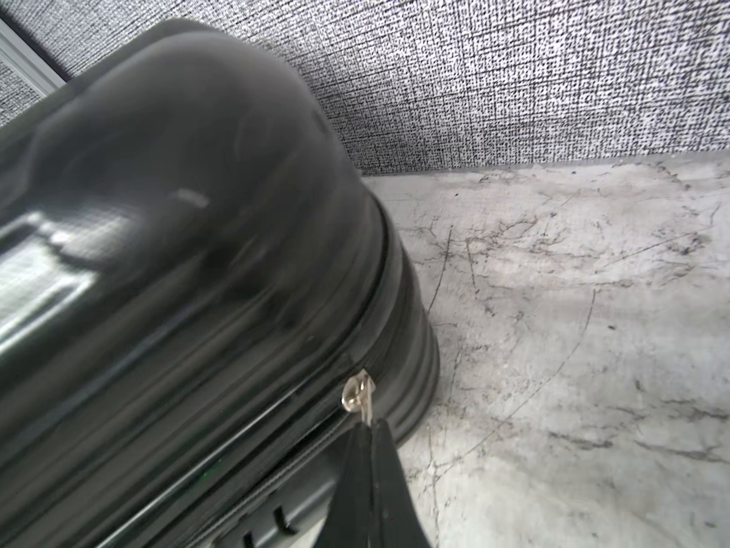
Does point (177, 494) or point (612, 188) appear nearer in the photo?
point (177, 494)

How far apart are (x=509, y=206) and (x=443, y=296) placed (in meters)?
0.105

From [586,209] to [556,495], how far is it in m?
0.234

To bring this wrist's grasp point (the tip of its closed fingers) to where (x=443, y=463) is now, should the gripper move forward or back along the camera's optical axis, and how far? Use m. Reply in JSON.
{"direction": "forward", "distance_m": 0.098}

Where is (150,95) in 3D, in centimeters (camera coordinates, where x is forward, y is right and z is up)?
(7.4, -5.2, 4.0)

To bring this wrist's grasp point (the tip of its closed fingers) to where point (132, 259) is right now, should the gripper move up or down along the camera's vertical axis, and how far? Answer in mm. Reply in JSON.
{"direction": "up", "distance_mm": 51}

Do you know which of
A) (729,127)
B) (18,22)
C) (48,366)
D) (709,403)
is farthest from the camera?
(18,22)

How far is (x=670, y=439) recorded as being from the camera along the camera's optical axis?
0.512ft

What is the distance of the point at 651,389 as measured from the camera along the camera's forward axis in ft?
0.556

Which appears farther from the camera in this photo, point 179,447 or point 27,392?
point 179,447

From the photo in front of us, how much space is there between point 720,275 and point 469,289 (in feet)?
0.494

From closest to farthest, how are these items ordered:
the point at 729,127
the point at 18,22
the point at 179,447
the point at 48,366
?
1. the point at 48,366
2. the point at 179,447
3. the point at 729,127
4. the point at 18,22

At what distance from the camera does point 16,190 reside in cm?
6.7

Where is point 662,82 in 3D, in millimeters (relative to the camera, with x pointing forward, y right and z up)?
(231, 234, 140)

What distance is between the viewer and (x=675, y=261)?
0.651 ft

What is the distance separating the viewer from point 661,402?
0.541ft

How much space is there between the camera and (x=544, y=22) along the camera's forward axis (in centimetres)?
23.8

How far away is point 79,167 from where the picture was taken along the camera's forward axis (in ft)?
0.222

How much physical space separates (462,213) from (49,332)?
294mm

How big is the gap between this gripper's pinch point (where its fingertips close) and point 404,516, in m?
0.039

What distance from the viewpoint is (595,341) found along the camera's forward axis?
7.60 inches

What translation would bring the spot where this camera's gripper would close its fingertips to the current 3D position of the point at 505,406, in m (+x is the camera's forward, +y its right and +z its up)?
(0.099, 0.087, -0.030)

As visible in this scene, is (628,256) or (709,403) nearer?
(709,403)

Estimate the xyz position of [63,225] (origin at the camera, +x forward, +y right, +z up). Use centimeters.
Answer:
(6.6, -6.3, 0.9)

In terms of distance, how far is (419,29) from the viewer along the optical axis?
0.919 feet

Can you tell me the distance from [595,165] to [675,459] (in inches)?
8.55

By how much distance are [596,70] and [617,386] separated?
23.1 centimetres
